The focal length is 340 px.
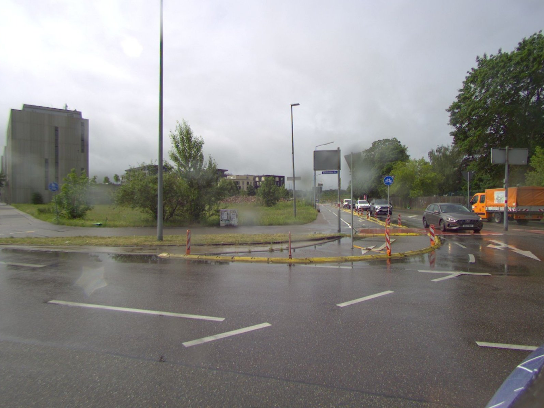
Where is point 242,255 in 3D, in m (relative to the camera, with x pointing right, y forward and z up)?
(-0.89, 10.17, -1.49)

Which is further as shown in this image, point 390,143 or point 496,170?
point 390,143

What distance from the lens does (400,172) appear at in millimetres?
57946

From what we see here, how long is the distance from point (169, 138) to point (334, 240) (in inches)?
472

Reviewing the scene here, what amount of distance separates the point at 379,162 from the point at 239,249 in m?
62.6

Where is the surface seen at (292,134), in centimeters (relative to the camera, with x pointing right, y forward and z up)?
(140, 2400, 473)

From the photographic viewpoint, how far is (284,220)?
21829 millimetres

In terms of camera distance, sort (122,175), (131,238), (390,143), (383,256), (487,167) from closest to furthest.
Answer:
(383,256) < (131,238) < (122,175) < (487,167) < (390,143)

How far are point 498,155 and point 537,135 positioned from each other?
1192 inches

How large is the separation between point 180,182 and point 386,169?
51546 millimetres

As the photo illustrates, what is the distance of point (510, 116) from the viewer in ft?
144

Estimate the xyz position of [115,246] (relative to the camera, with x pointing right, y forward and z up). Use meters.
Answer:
(-5.49, 11.63, -1.43)

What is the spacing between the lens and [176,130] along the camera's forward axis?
20145 mm

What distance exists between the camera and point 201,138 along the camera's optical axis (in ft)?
68.7

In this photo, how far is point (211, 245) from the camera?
12.0m

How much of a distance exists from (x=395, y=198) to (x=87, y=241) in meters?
63.4

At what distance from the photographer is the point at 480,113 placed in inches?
1605

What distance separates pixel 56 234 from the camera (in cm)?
1691

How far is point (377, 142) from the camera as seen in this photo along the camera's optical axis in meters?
80.7

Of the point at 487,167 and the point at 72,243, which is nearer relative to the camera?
the point at 72,243

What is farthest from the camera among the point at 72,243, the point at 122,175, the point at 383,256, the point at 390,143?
the point at 390,143

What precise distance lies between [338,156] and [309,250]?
29.7ft

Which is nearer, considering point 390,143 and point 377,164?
point 377,164
